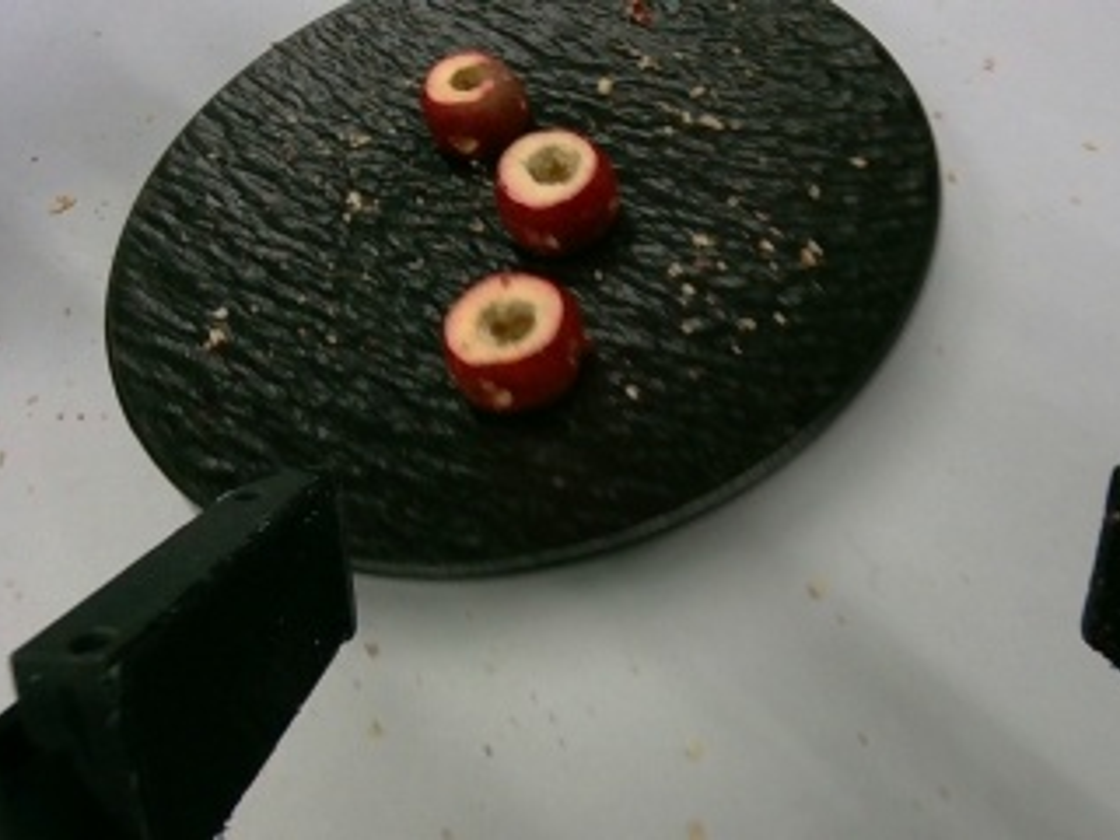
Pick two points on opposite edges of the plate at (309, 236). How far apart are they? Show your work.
Real size ≈ 19.5 cm
Edges: (110, 288), (918, 288)
Size in the image = 918 − 110 = 808 px
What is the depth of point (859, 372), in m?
0.152
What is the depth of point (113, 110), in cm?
26.9
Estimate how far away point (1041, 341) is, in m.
0.177
